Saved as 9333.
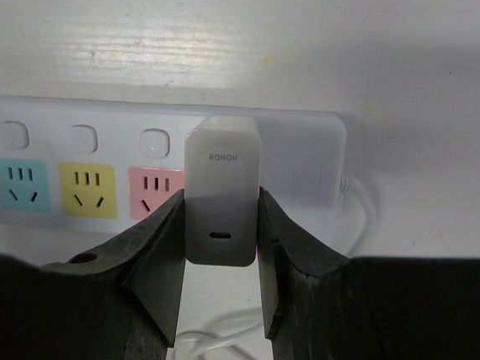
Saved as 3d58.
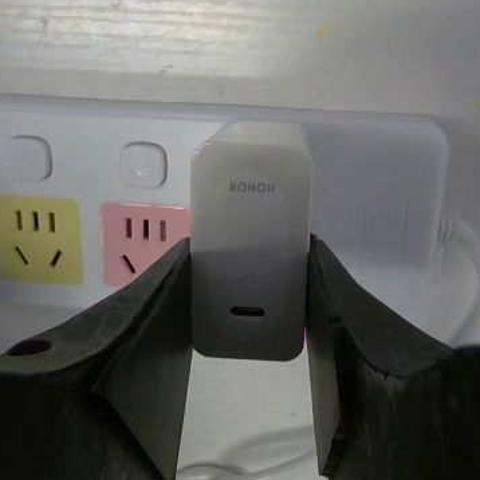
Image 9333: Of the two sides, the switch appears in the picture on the left.
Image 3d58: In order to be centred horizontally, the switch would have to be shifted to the right.
